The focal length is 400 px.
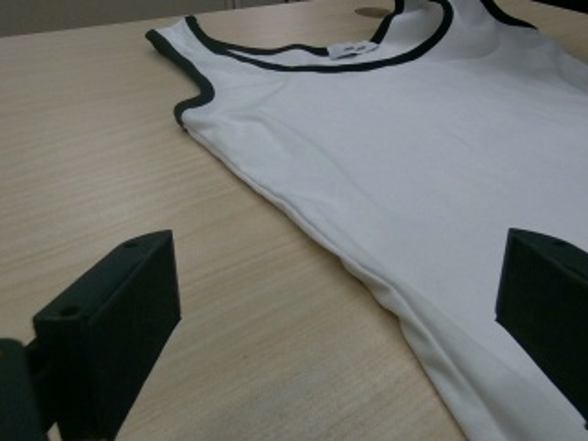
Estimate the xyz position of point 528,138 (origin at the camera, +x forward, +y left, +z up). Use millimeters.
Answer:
(245, -147, 51)

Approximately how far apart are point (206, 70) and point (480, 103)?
209 mm

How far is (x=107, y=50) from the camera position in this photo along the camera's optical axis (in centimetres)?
36.0

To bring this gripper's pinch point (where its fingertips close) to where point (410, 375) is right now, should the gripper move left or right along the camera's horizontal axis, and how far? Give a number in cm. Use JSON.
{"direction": "right", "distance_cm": 2.5}

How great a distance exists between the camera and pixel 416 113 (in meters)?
0.270

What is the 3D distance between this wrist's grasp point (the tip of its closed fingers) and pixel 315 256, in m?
0.058

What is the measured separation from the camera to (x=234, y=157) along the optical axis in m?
0.220

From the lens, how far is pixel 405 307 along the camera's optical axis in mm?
144

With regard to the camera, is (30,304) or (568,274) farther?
(30,304)

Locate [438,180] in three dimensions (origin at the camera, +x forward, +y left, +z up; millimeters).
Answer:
(208, -76, 21)

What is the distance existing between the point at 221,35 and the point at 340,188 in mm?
275

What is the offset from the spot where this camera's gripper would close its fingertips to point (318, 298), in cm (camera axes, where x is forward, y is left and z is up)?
(4.0, 0.4, -2.2)

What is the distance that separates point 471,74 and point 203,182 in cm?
25.2

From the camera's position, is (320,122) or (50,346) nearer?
(50,346)

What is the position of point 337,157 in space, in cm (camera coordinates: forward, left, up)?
(22.3, -2.4, 3.5)

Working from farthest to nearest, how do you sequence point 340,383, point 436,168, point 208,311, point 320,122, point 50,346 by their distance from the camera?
1. point 320,122
2. point 436,168
3. point 208,311
4. point 340,383
5. point 50,346

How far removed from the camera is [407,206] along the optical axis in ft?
0.626

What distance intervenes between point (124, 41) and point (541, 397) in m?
0.418

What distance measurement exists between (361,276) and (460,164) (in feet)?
0.349

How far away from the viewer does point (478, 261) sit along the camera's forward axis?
0.539 feet

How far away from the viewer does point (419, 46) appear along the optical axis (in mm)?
355

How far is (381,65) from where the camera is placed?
0.331 m

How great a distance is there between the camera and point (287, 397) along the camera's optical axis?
0.124 metres

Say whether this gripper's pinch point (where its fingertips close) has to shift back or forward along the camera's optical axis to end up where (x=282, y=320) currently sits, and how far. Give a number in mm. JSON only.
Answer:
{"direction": "forward", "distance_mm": 32}

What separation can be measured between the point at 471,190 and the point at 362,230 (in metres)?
0.069

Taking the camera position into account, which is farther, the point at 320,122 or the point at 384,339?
the point at 320,122

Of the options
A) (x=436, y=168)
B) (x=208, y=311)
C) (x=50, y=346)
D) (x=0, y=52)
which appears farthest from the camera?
(x=0, y=52)
